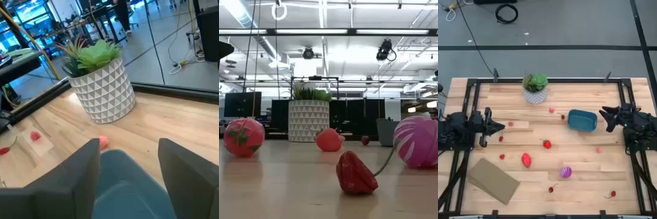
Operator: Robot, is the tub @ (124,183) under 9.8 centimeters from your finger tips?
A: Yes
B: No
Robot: B
